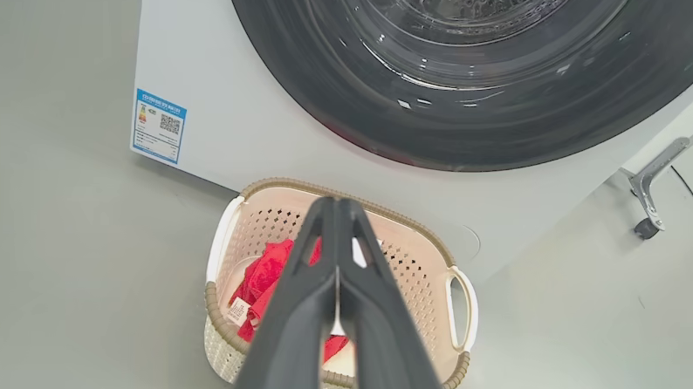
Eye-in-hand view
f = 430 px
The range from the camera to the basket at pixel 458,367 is 0.442 metres.
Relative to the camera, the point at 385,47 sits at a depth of 0.442 metres.
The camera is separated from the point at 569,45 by 0.406 metres.
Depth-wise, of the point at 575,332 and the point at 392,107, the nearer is the point at 392,107.
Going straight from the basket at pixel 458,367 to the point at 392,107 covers 0.265 metres.
